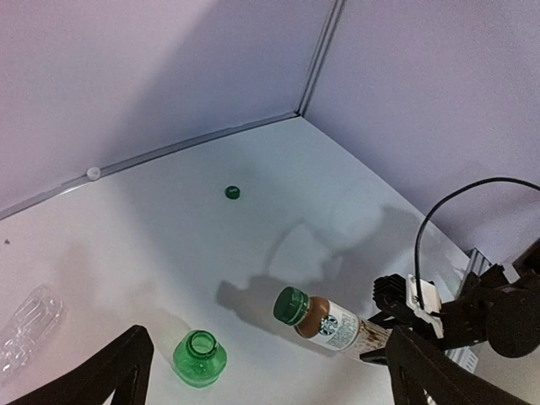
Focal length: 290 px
Query: How wide should I open the fingers to get around the small dark green plastic cap @ <291, 305>?
Result: About 37 mm
Query: Based on this photo, what's the distance between the labelled bottle @ <319, 320> and the green bottle @ <199, 358>?
Result: About 131 mm
Query: Can you tell how far the labelled bottle @ <319, 320> is from the camera?
Result: About 286 mm
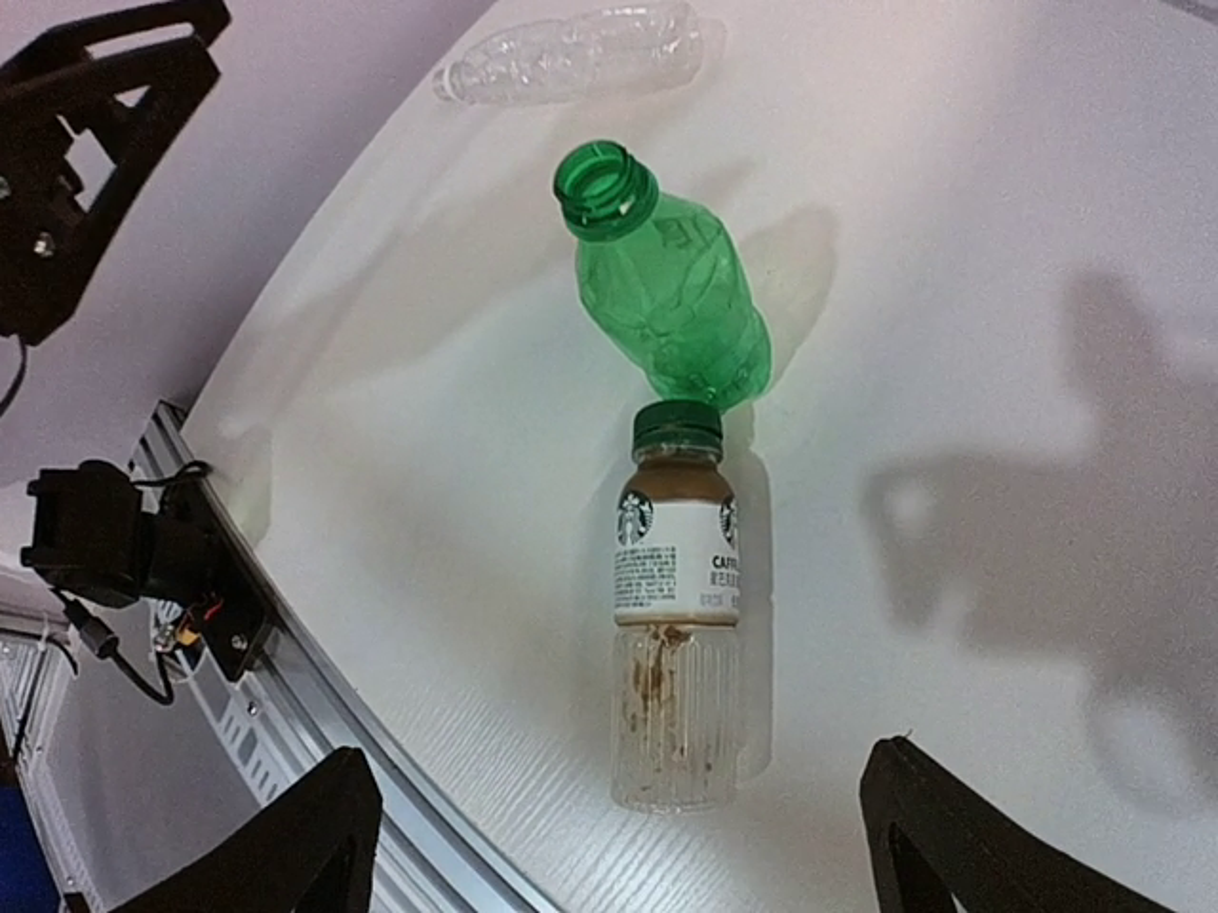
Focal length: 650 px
Query: How wide should I open the fingers to get around the green bottle @ <657, 265>?
Result: About 58 mm
Query: Based on this photo, what's the distance between the green bottle @ <657, 265> and the labelled bottle @ <678, 550>?
Result: About 110 mm
Query: Can you tell how far the small green cap @ <674, 423> is from the camera?
Result: About 278 mm
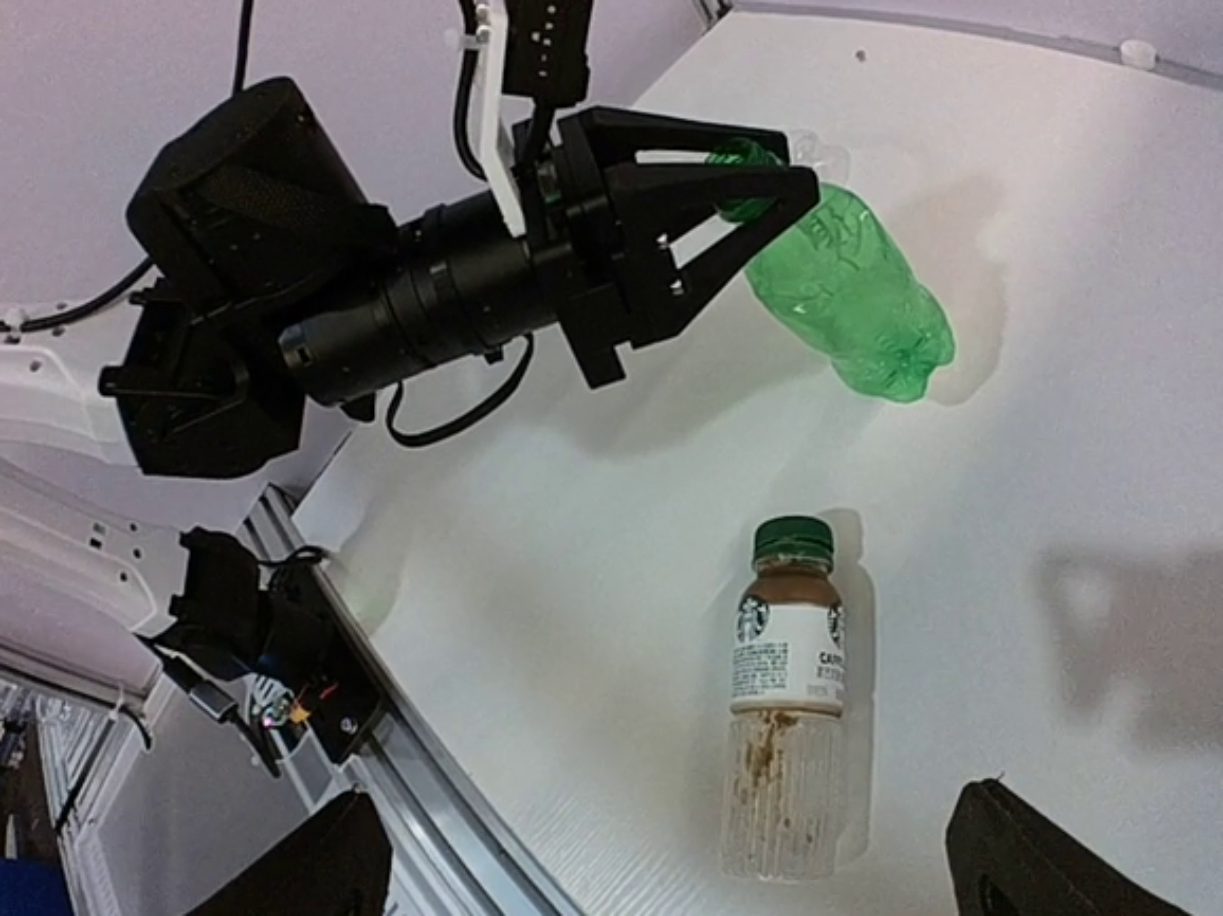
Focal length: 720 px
Query: Based on this photo, what's the distance between the small green cap @ <805, 538> and the green bottle @ <836, 280>?
Result: About 127 mm
Query: Can you tell how far the small green cap @ <805, 538> is from the camera?
Result: About 343 mm
